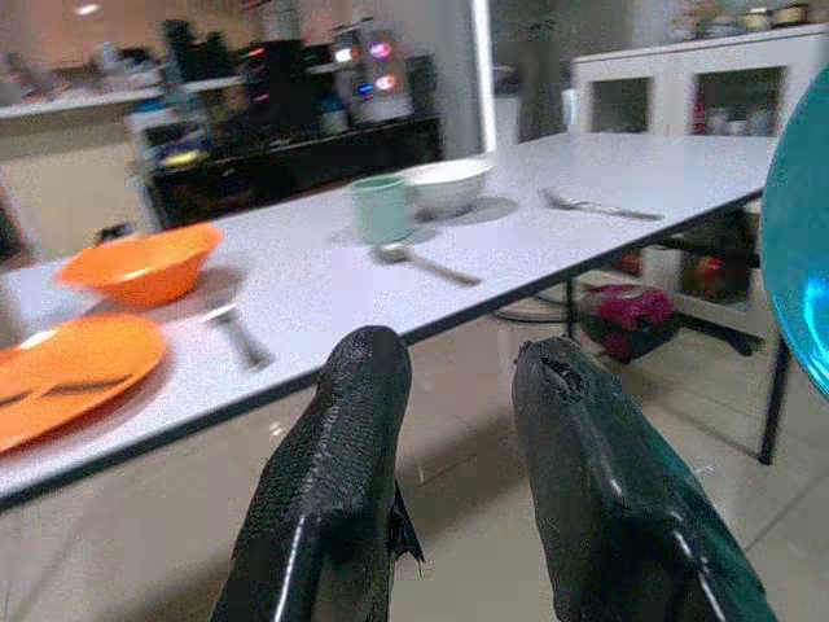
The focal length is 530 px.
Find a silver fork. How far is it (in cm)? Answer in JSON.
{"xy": [583, 206], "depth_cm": 70.3}
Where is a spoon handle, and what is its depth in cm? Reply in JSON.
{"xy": [459, 277], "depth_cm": 53.5}
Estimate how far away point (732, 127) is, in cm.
134.0
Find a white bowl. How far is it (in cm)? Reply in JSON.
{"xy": [447, 187], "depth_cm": 70.7}
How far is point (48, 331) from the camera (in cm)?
51.7
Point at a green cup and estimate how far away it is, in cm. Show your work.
Position in the image: (381, 197)
Endpoints: (356, 214), (407, 205)
Apparent size = √((407 − 356)² + (214 − 205)²) = 52 px
True size ≈ 6.6 cm
Depth = focal length × true size / apparent size = 530 × 6.6 / 52 = 67.3 cm
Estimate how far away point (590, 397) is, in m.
0.073
